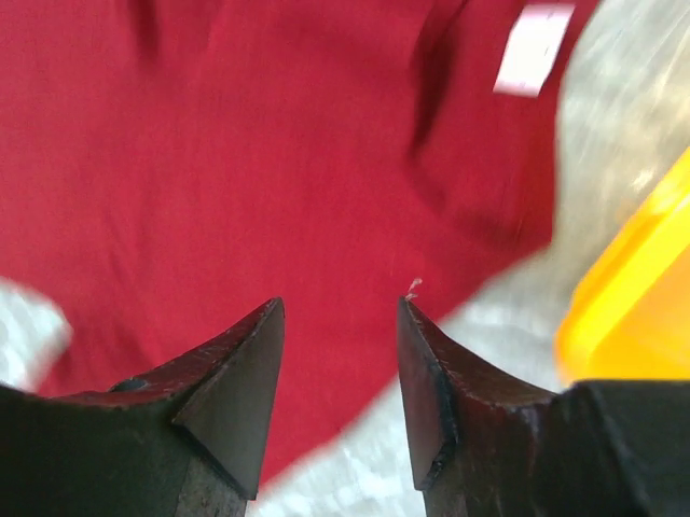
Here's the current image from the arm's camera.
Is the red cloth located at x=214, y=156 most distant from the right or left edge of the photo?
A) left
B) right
B) right
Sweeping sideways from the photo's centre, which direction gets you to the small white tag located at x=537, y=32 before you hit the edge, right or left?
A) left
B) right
B) right
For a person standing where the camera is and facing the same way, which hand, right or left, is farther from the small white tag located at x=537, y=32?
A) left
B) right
A) left
